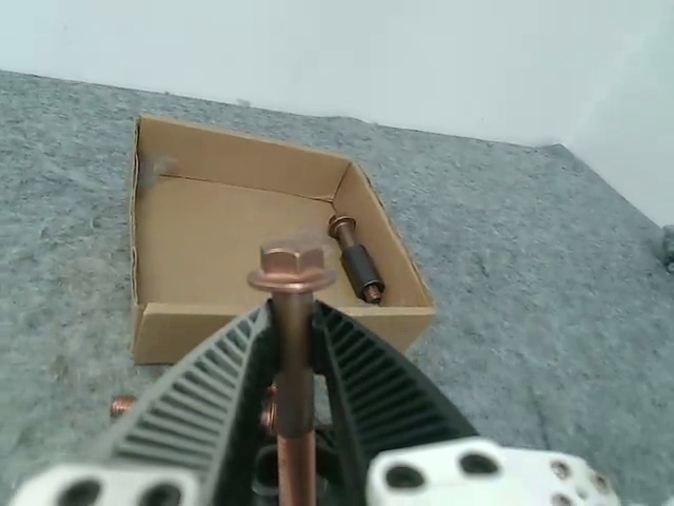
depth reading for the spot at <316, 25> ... 0.559 meters
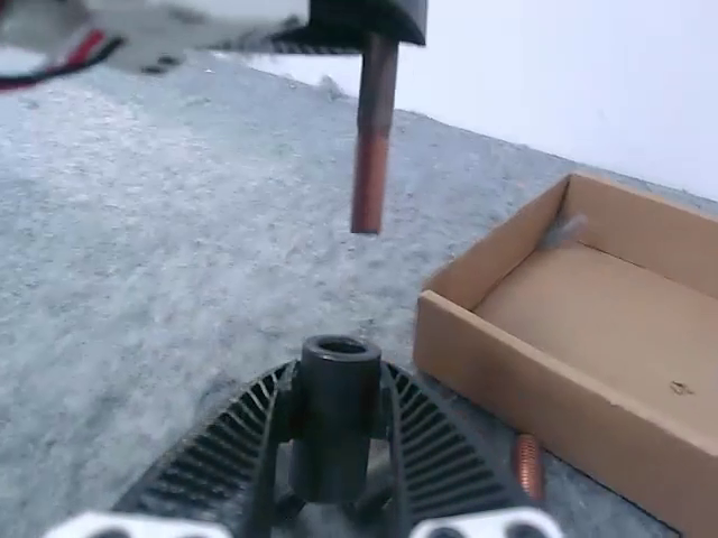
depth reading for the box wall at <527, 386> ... 0.180 meters
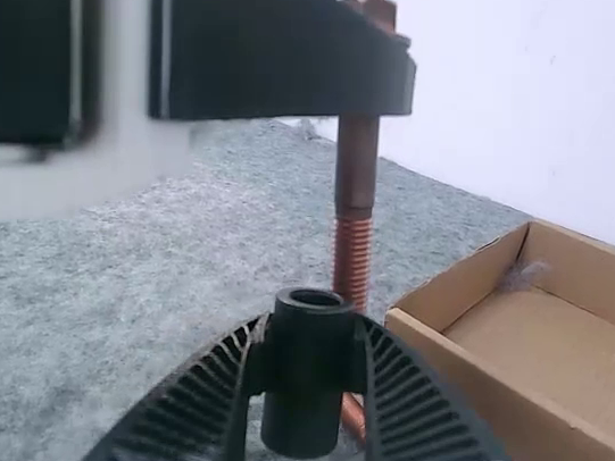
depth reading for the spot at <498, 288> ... 0.296 meters
